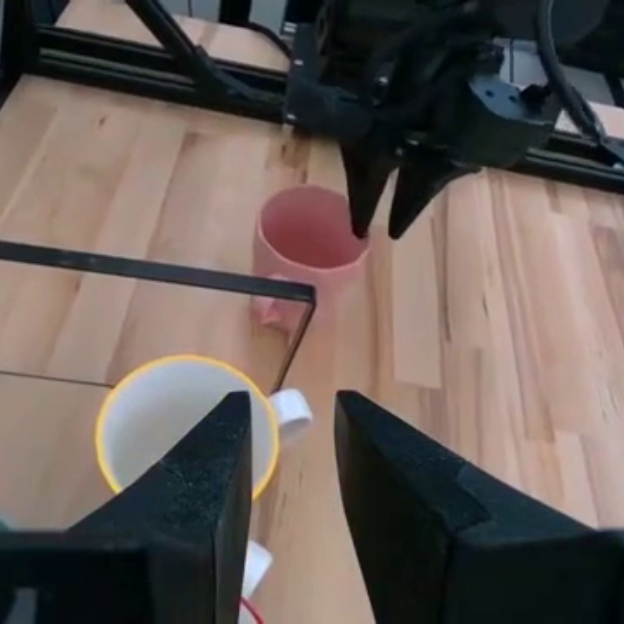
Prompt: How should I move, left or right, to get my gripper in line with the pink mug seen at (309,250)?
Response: The pink mug seen at (309,250)? right.

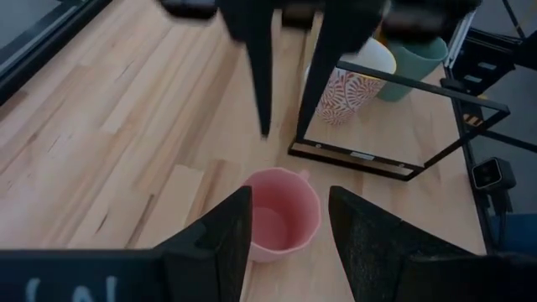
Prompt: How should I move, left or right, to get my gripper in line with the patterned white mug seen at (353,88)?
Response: The patterned white mug seen at (353,88)? right.

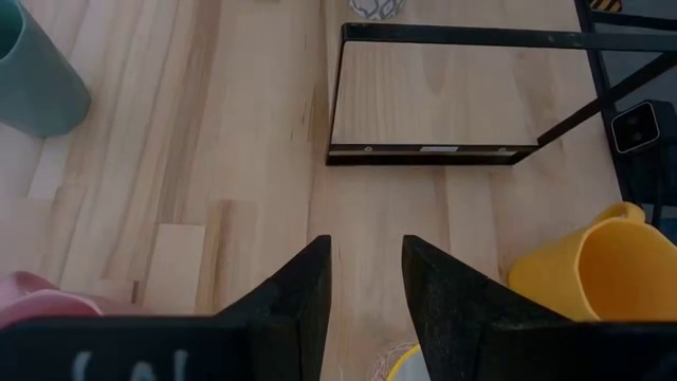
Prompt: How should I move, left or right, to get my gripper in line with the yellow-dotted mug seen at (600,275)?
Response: The yellow-dotted mug seen at (600,275)? right.

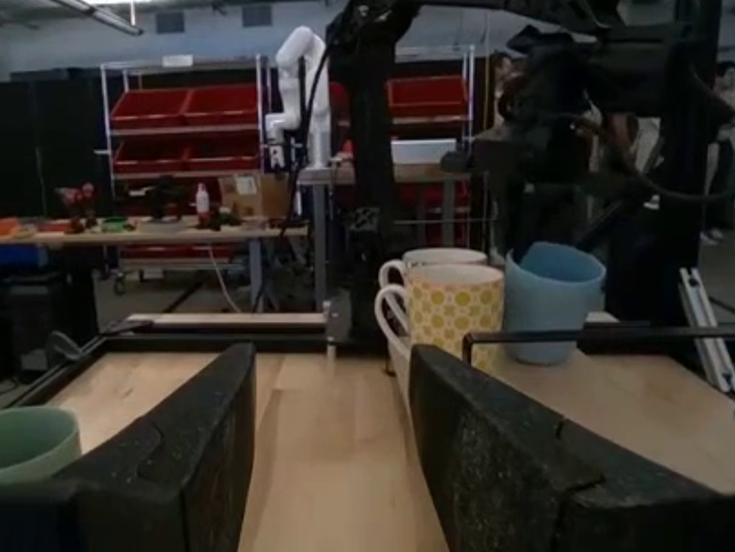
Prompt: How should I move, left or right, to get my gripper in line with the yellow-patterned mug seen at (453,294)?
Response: The yellow-patterned mug seen at (453,294)? right.

